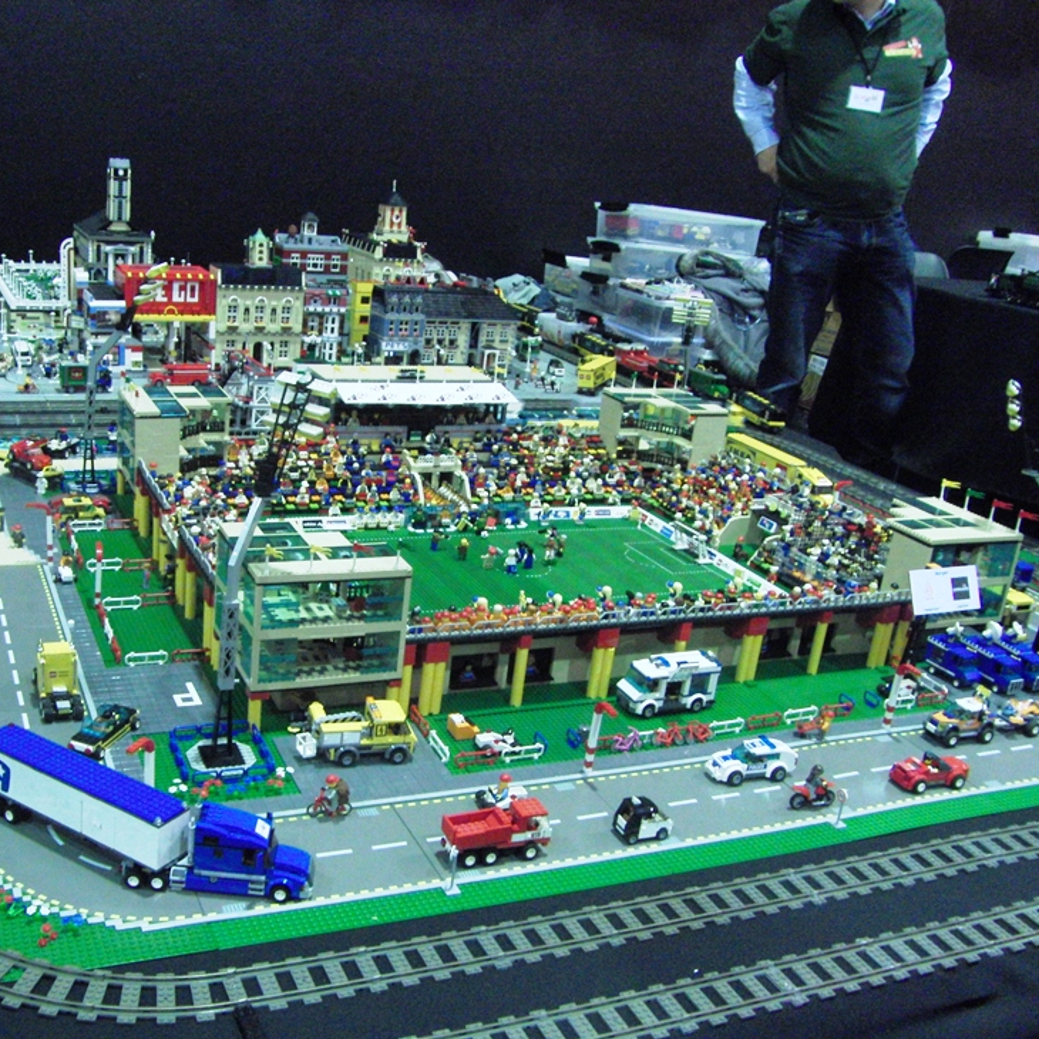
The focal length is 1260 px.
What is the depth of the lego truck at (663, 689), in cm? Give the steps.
Endpoints: (616, 691), (719, 677)
True size ≈ 14.5 cm
Size in pixels = √((719 − 616)² + (691 − 677)²) = 104 px
Distance = focal length × true size ÷ size in pixels = 1260 × 14.5 ÷ 104 = 175.7 cm
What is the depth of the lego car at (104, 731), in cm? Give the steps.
Endpoints: (78, 752), (132, 707)
True size ≈ 8.5 cm
Size in pixels = √((132 − 78)² + (752 − 707)²) = 70 px
Distance = focal length × true size ÷ size in pixels = 1260 × 8.5 ÷ 70 = 153.0 cm
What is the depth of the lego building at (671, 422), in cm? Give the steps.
Endpoints: (598, 417), (727, 432)
True size ≈ 27.6 cm
Size in pixels = √((727 − 598)² + (432 − 417)²) = 130 px
Distance = focal length × true size ÷ size in pixels = 1260 × 27.6 ÷ 130 = 267.5 cm
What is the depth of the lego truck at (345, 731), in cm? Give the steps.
Endpoints: (295, 737), (413, 730)
True size ≈ 14.6 cm
Size in pixels = √((413 − 295)² + (737 − 730)²) = 118 px
Distance = focal length × true size ÷ size in pixels = 1260 × 14.6 ÷ 118 = 155.9 cm
